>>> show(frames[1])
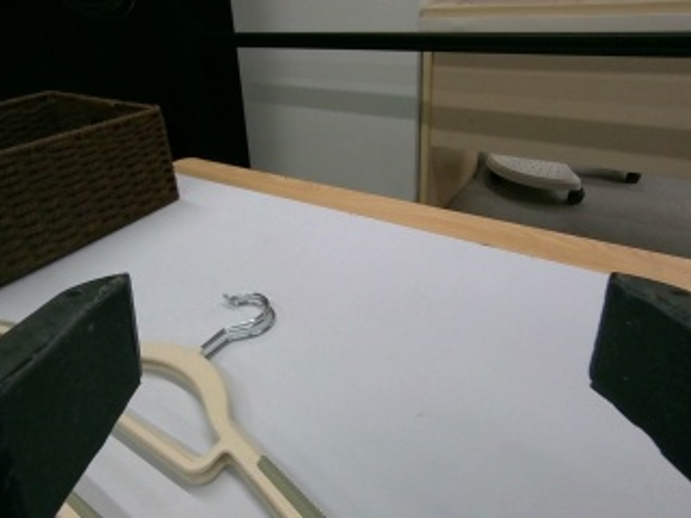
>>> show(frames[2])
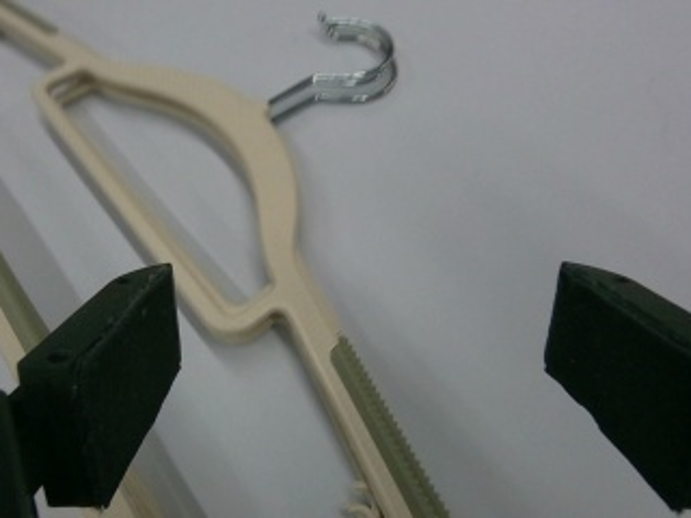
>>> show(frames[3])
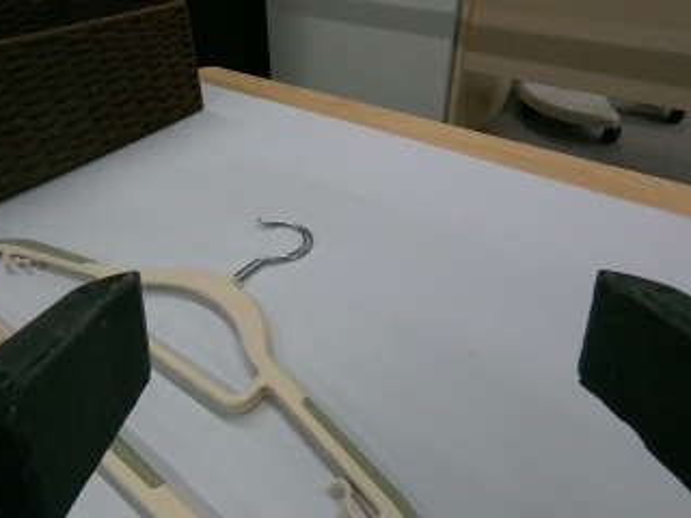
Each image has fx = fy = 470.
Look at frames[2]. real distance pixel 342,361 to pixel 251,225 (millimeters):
66
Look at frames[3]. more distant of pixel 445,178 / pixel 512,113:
pixel 512,113
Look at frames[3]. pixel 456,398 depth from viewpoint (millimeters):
256
